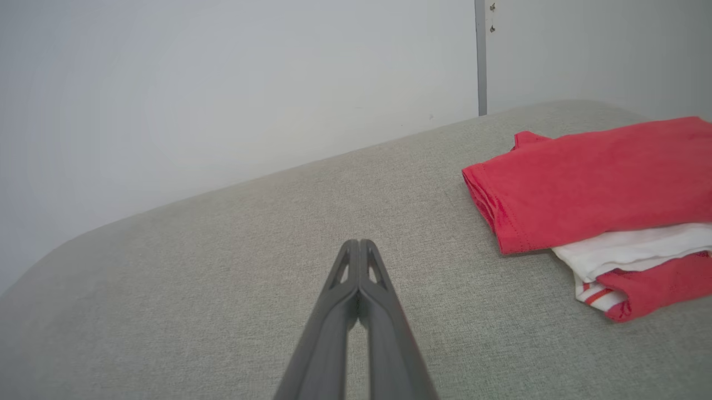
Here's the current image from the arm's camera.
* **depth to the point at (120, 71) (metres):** 0.531
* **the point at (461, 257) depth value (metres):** 0.216
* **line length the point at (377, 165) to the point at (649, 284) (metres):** 0.271
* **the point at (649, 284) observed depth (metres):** 0.148
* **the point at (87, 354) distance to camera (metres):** 0.247
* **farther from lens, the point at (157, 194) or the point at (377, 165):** point at (157, 194)
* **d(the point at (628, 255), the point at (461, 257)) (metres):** 0.098
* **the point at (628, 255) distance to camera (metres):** 0.160
